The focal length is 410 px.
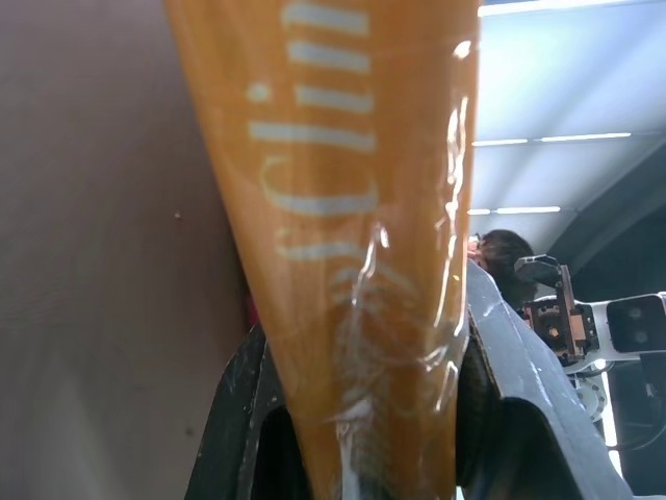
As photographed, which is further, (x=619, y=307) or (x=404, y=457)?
(x=619, y=307)

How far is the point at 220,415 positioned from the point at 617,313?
36.5 cm

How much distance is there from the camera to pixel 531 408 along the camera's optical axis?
0.183 ft

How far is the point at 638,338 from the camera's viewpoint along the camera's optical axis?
320mm

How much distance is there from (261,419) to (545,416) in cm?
4.0

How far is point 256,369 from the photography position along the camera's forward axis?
0.07 meters

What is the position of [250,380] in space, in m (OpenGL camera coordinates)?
(-0.013, -0.021, -0.066)

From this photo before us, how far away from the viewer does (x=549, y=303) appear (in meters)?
0.30

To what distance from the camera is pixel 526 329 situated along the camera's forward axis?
0.07 m

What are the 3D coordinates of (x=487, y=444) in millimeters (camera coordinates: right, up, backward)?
(23, -29, -61)

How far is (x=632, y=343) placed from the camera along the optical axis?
0.32 metres

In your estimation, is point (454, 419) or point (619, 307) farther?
point (619, 307)

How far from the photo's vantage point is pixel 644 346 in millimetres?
318

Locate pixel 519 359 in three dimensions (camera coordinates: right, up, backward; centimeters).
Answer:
(2.9, -1.7, -6.2)

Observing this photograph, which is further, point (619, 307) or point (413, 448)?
point (619, 307)

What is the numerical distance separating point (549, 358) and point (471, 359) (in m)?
0.01

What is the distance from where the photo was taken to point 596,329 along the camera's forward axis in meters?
0.33

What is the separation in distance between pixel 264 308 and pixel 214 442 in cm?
2.2

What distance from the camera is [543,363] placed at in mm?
64
